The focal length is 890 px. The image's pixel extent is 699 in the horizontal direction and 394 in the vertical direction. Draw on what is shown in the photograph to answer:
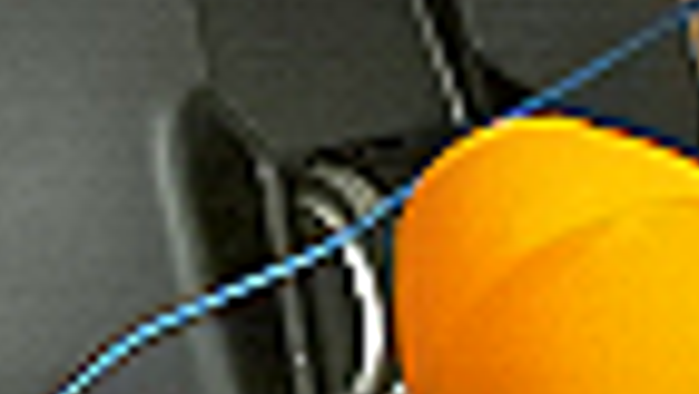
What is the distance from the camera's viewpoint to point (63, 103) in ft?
1.414

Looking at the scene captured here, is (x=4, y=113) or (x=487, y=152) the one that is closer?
(x=487, y=152)

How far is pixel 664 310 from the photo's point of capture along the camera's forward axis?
0.456 ft

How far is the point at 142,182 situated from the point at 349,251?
11.4cm

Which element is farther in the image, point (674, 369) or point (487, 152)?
point (487, 152)

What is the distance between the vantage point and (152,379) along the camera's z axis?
1.387ft

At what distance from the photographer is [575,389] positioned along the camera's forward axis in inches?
5.50

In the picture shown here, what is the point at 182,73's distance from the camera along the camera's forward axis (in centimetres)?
46.3

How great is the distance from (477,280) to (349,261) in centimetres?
23.6

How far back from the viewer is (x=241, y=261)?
434 mm

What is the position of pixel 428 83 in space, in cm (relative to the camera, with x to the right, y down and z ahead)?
(5.1, -7.6, 59.3)

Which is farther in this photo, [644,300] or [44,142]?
[44,142]

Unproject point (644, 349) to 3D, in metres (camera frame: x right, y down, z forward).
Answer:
(0.043, 0.022, 0.136)

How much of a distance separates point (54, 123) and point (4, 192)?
0.135ft

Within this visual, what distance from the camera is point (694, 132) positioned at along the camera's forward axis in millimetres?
681

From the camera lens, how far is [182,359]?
0.429m

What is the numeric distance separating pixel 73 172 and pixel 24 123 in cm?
3.3

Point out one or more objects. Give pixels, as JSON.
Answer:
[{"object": "thin blue wire", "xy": [270, 280]}]
